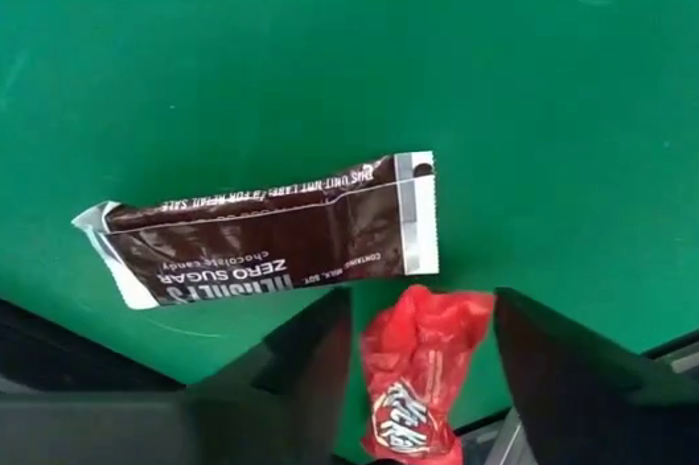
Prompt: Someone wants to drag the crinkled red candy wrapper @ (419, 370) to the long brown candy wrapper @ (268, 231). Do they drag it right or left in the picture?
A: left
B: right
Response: A

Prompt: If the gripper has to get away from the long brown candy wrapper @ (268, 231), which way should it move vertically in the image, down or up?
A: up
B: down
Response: B

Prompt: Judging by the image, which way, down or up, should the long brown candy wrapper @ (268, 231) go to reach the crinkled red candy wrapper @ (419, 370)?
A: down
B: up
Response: A

